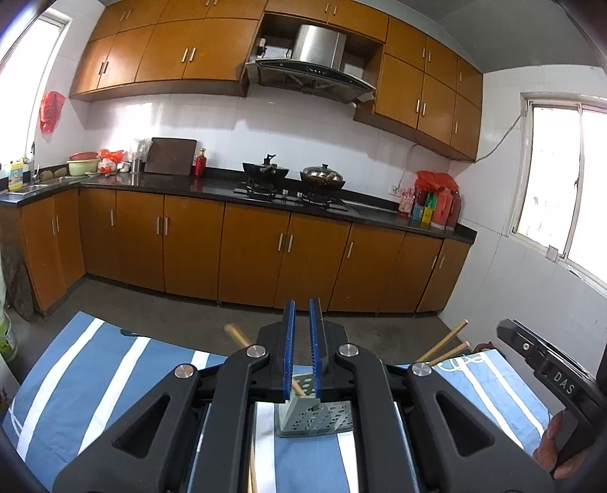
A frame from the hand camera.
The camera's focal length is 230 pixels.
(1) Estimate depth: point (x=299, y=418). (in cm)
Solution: In camera coordinates, point (x=299, y=418) has a depth of 25.1 cm.
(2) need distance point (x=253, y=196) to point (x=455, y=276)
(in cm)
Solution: As the crow flies, point (x=253, y=196) to point (x=455, y=276) is 174.9 cm.
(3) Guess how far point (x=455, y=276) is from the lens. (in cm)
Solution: The depth of point (x=455, y=276) is 172.1 cm.
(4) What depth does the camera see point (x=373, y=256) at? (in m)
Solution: Point (x=373, y=256) is at a depth of 1.517 m.
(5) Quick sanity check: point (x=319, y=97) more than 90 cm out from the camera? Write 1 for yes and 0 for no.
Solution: 1
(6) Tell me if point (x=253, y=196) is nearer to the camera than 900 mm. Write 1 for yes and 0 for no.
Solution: 0
